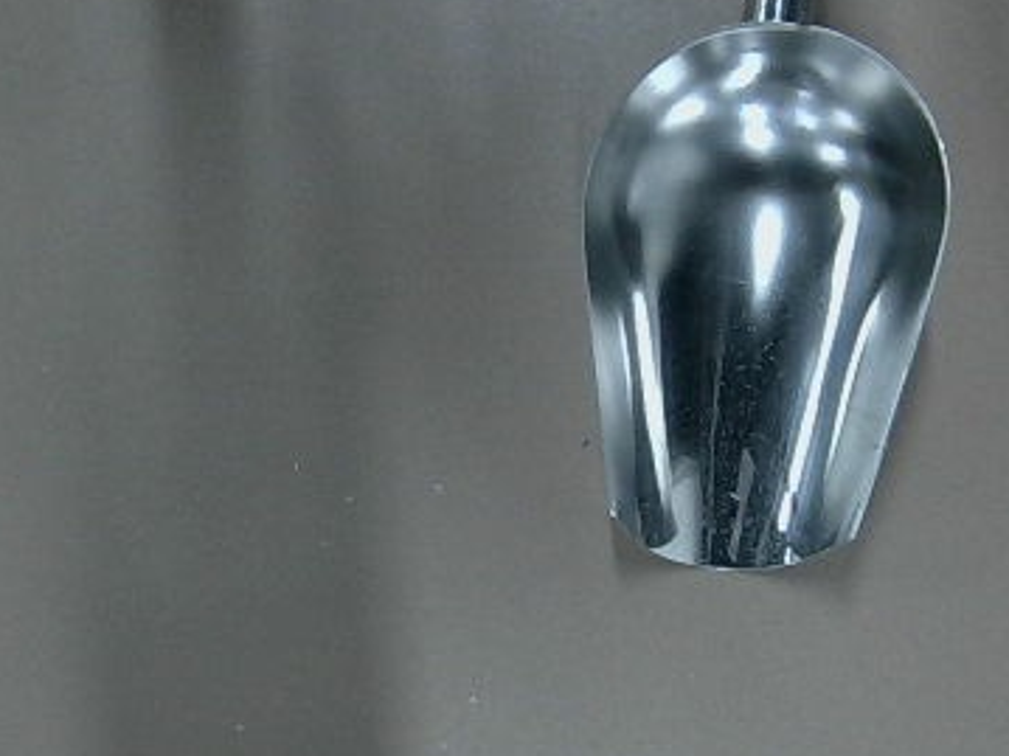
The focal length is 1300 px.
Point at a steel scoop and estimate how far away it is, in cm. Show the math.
Location: (768, 299)
Edges: (583, 207), (948, 207)
Size in pixels = 948 - 583 = 365 px
Physical size ~ 9.5 cm
Depth = focal length * physical size / size in pixels = 1300 * 9.5 / 365 = 33.8 cm
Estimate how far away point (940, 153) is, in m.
0.335
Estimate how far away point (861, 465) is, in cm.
35.1
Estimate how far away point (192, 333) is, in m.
0.390
